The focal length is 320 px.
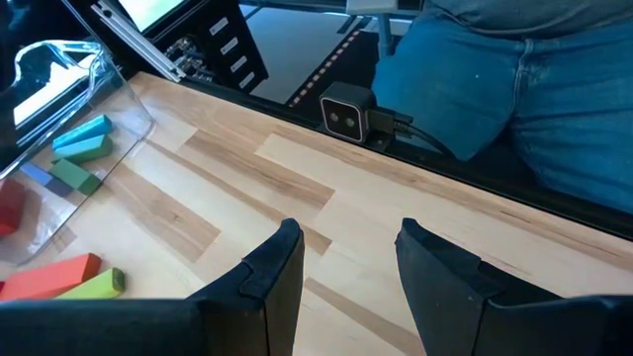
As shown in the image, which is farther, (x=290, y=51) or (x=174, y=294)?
(x=290, y=51)

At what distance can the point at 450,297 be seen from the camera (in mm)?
69

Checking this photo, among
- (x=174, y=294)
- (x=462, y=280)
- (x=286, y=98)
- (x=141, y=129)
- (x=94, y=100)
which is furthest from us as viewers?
(x=286, y=98)

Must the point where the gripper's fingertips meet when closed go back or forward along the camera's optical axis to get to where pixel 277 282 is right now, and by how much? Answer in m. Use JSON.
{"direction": "back", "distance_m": 0.043}

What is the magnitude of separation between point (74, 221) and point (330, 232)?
0.299 metres

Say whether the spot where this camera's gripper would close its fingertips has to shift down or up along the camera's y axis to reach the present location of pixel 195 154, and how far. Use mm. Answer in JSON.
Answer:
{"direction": "up", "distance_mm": 50}

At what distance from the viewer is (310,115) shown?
1.202 ft

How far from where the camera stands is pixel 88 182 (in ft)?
1.212

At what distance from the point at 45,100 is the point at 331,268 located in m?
0.526

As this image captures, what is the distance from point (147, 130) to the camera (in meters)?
0.426

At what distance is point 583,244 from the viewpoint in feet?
0.717

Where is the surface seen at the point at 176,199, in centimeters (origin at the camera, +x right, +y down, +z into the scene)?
(-15.2, 1.9, 34.0)

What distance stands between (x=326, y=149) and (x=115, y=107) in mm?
294

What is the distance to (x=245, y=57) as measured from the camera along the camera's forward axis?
68.0 centimetres

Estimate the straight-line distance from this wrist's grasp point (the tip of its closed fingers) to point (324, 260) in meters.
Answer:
0.156

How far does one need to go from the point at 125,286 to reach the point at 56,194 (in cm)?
17.8

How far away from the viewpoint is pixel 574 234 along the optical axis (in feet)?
0.734

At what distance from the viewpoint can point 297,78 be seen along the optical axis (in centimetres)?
184.1

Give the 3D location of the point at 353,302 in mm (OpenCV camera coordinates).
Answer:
(25, 89, 234)

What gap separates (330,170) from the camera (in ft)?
1.022

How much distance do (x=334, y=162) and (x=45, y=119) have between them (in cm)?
46.0

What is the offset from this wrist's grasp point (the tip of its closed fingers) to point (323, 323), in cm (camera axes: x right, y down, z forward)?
(-0.7, 8.4, 12.1)

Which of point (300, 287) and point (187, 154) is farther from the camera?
point (187, 154)

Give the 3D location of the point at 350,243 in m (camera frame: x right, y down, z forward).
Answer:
(0.025, 0.051, 0.262)

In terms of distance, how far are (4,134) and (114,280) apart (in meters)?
0.316

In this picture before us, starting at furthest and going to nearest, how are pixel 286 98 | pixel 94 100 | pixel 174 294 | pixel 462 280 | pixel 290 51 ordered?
pixel 290 51 > pixel 286 98 > pixel 94 100 > pixel 174 294 > pixel 462 280

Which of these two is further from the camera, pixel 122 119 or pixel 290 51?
pixel 290 51
